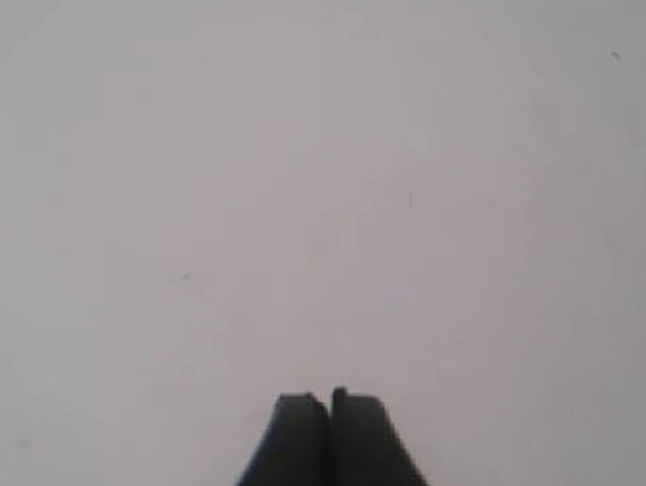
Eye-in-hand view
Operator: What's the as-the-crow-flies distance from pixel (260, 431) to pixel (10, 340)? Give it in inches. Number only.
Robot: 3.8
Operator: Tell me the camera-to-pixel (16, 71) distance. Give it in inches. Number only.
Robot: 17.3
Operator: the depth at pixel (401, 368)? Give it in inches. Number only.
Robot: 11.2
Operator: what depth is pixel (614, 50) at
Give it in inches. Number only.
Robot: 15.6
